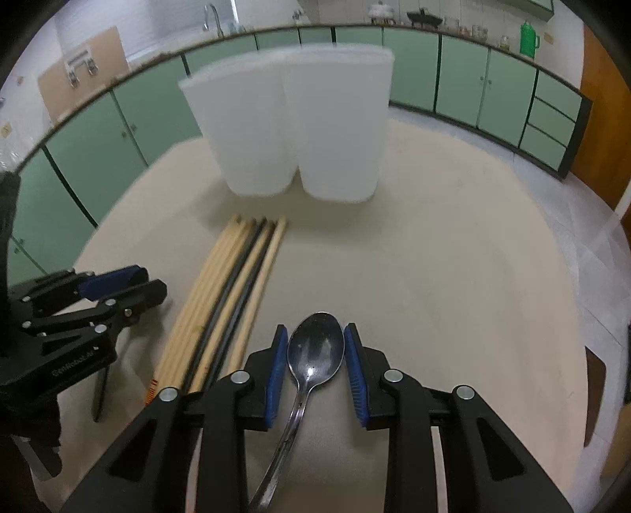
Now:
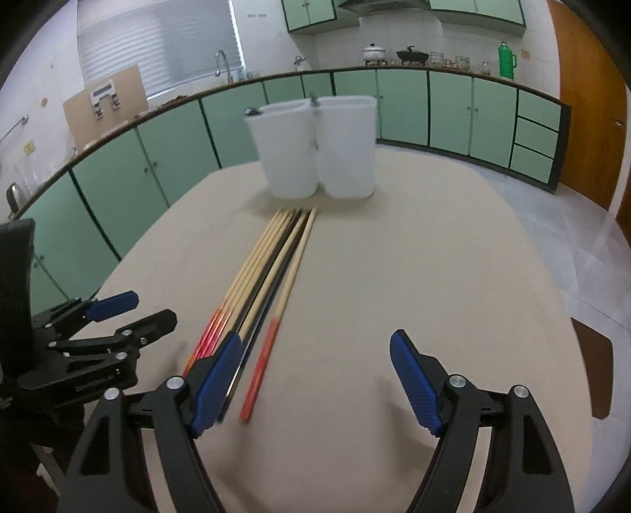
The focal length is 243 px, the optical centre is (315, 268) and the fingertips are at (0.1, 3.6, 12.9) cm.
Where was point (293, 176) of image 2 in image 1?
[256, 162]
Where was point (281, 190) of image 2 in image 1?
[240, 184]
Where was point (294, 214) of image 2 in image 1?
[253, 228]
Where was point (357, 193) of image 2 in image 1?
[350, 193]
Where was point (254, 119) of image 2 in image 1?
[190, 84]
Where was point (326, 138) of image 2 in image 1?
[301, 107]
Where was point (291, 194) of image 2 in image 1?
[255, 189]
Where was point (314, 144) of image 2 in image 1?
[284, 115]
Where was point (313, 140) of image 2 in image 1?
[282, 109]
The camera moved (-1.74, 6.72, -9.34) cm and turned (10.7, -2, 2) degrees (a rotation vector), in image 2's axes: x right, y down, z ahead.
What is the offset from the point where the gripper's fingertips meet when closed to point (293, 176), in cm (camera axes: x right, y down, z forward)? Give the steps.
Same point in image 1: (256, 162)
Lens distortion: small
Corrected for the turn = (256, 162) rotated by (-10.7, 2, -2) degrees = (265, 215)
Shift in y = 215 − 176 = 39 px
Pixels from centre = 215 − 268 = -53 px
Depth = (focal length × move down − pixels from centre × move ahead) ÷ shift = (243 × 6.72 − (-53) × (-9.34)) ÷ 39 = (1632.96 − 495.02) ÷ 39 = 1137.94 ÷ 39 = 29.2 cm
Right of the camera ≈ -2.8 cm
Down from the camera ≈ -11.8 cm
Offset = (right, down, depth) − fingertips = (-2.8, -11.8, 29.2) − (0.1, 3.6, 12.9) = (-2.9, -15.4, 16.3) cm
Would the fingertips close on that exact spot? no
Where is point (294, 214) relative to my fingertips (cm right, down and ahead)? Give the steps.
Same point in image 1: (253, 228)
Lens distortion: small
Corrected for the turn = (253, 228) rotated by (-10.7, 2, -2) degrees = (262, 276)
Shift in y = 276 − 214 = 62 px
Pixels from centre = 276 − 268 = 8 px
Depth = (focal length × move down − pixels from centre × move ahead) ÷ shift = (243 × 6.72 − 8 × (-9.34)) ÷ 62 = (1632.96 − (-74.72)) ÷ 62 = 1707.68 ÷ 62 = 27.5 cm
Right of the camera ≈ -2.5 cm
Down from the camera ≈ -6.3 cm
Offset = (right, down, depth) − fingertips = (-2.5, -6.3, 27.5) − (0.1, 3.6, 12.9) = (-2.6, -9.9, 14.6) cm
Would the fingertips close on that exact spot? no
